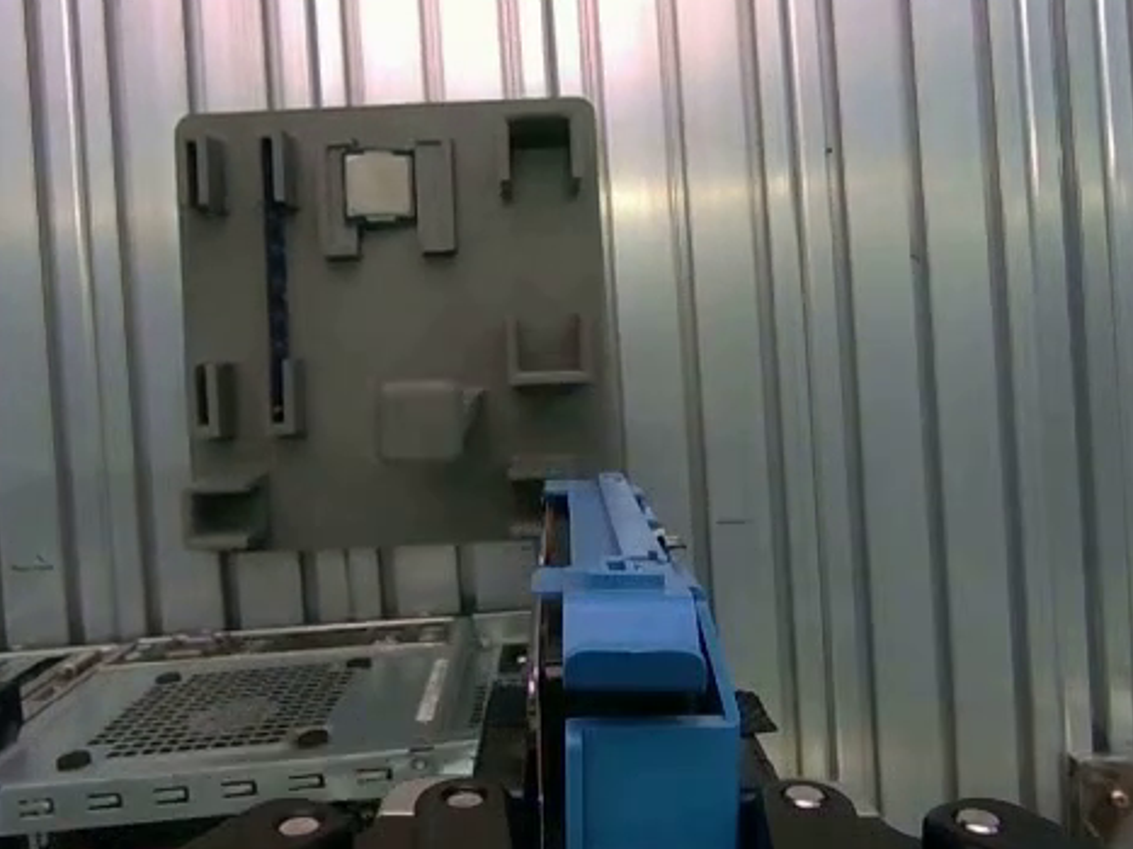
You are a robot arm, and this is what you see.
Find the distance between the small square chip and the camera.
Approx. 18.4 inches

Tell me the width of the small square chip in the real world.
Approx. 1.3 inches

the grey fixture plate broader than 4 inches
Write 1 for yes and 0 for no.
1

So how far is the small square chip at [377, 180] from the grey fixture plate at [442, 289]?
Approx. 2.4 inches

